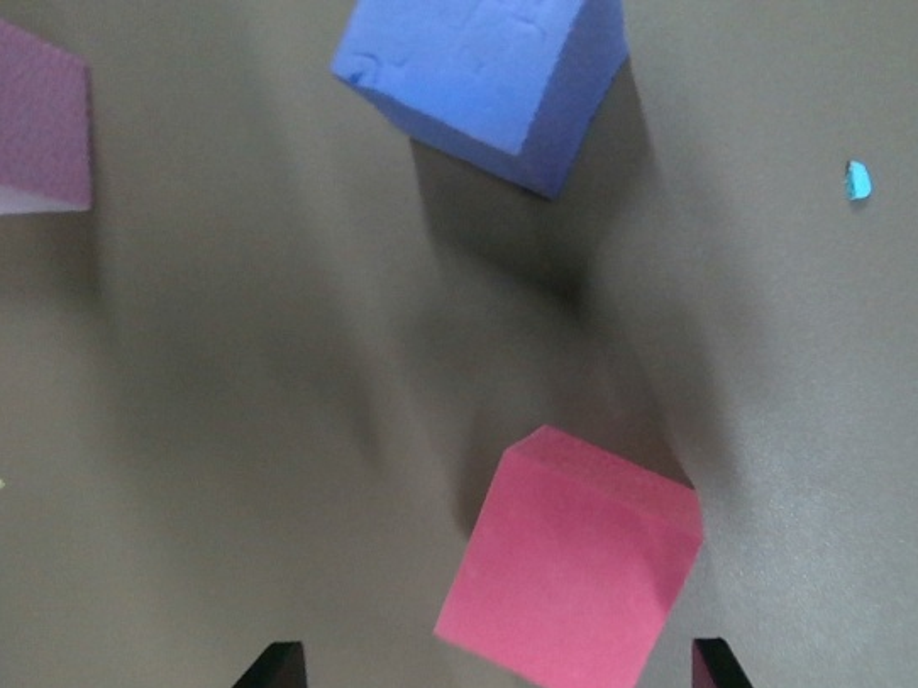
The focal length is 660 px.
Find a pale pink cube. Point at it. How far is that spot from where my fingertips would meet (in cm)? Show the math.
Where the fingertips would meet: pixel (500, 648), depth ≈ 16.4 cm
Pale pink cube: pixel (44, 177), depth ≈ 24.9 cm
Forward = object depth - fingertip depth = 24.9 - 16.4 = 8.5 cm
Right of the fingertips ≈ -18.0 cm
Down from the fingertips ≈ -14.9 cm
Straight-line distance = √(forward² + right² + down²) = √(8.5² + (-18.0)² + (-14.9)²) = 24.9 cm
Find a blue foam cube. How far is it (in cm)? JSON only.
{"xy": [497, 83], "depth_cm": 17.5}
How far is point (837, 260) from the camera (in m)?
0.217
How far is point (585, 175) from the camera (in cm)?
23.0
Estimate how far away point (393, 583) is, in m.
0.255
